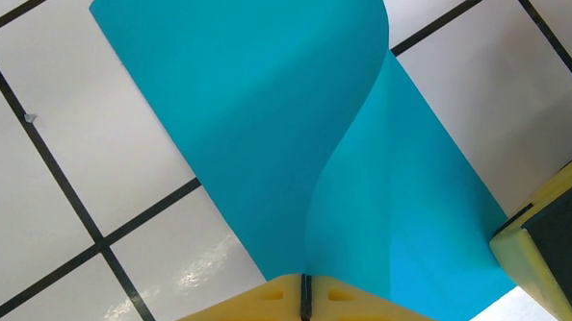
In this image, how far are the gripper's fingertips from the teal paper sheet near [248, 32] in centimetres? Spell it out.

Eleven centimetres.

